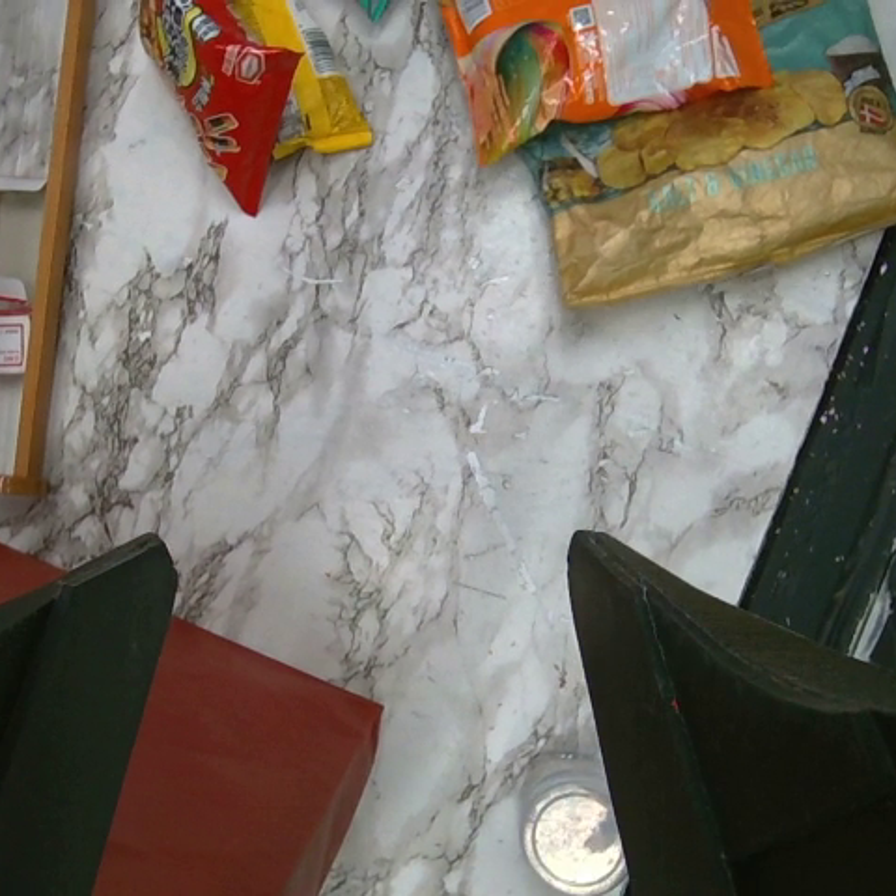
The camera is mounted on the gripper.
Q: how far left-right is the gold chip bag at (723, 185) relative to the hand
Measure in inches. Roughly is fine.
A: Right: 7 inches
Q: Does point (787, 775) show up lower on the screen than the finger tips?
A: Yep
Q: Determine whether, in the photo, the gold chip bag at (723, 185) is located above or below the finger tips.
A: Above
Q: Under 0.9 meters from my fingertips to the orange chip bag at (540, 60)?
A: Yep
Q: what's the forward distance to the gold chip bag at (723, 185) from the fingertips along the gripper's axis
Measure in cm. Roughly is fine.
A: 28 centimeters
